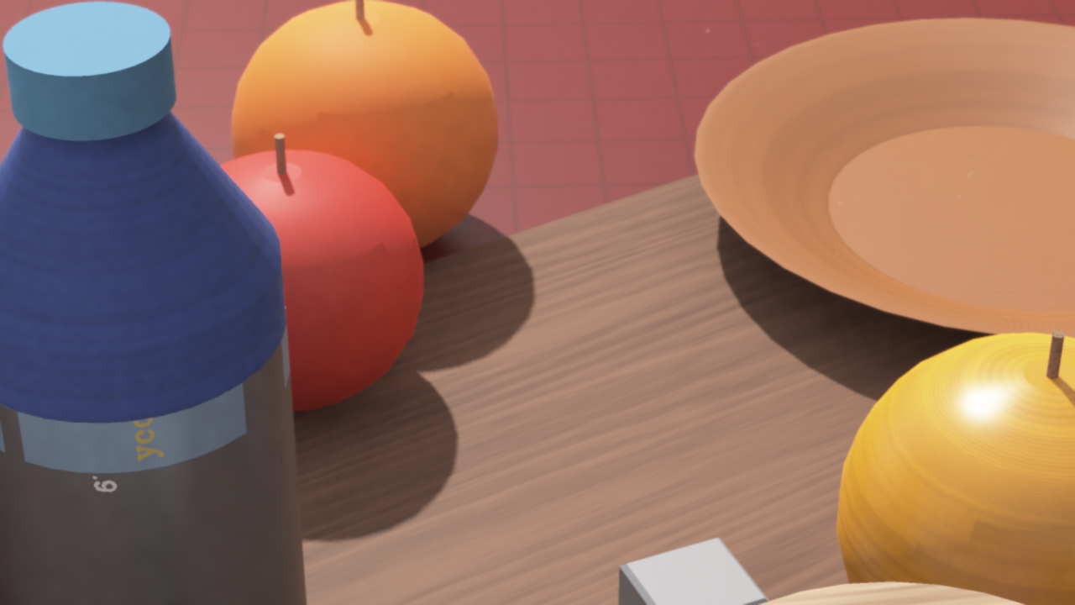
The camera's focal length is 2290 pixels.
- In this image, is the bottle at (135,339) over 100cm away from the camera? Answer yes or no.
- no
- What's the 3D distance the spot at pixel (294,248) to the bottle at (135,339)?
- 13.3cm
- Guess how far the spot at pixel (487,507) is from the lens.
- 55.1cm
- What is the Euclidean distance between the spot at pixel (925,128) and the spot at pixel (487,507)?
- 22.3cm
